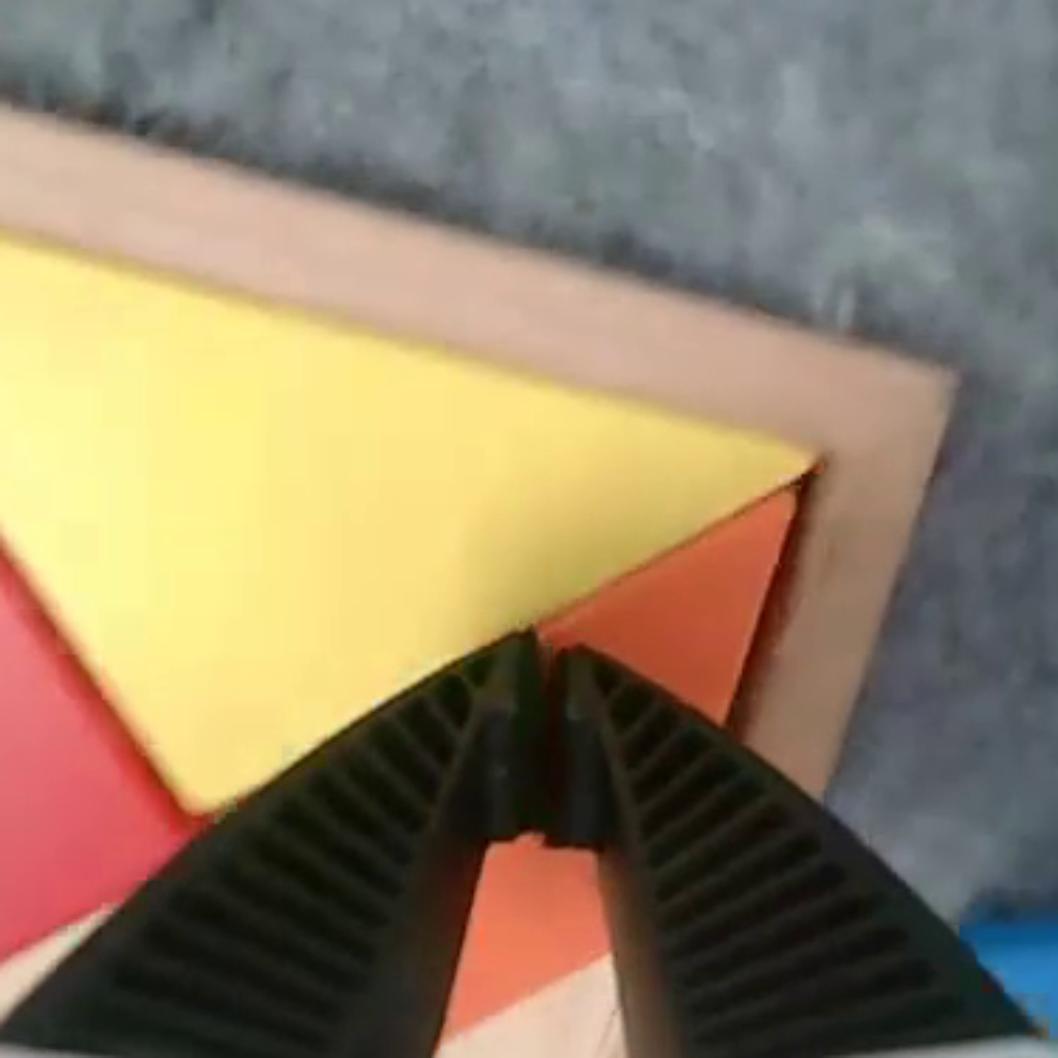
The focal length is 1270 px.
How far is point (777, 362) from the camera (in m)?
0.12
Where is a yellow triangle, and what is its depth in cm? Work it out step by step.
Position in the image: (269, 514)
Endpoints: (165, 773), (288, 312)
Span in the image = sqrt((288 - 165)^2 + (773 - 312)^2) = 477 px
Physical span: about 4.6 cm
Distance = focal length * physical span / span in the image = 1270 * 4.6 / 477 = 12.2 cm
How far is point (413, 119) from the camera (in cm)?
12.0
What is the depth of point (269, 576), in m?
0.12
